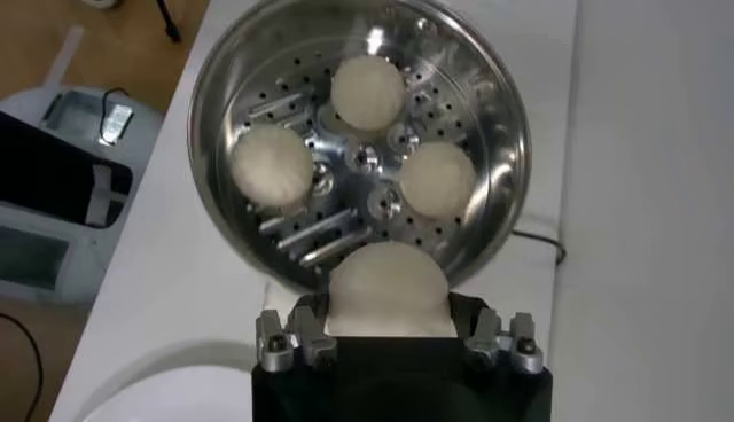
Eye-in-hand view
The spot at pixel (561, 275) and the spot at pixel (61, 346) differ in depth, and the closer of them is the spot at pixel (561, 275).
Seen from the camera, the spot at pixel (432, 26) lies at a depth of 37.8 cm.
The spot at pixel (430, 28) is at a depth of 38.0 cm.
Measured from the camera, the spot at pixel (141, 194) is 49.0 cm away.
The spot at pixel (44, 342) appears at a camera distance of 105.5 cm.
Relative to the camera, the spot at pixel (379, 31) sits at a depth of 41.0 cm.
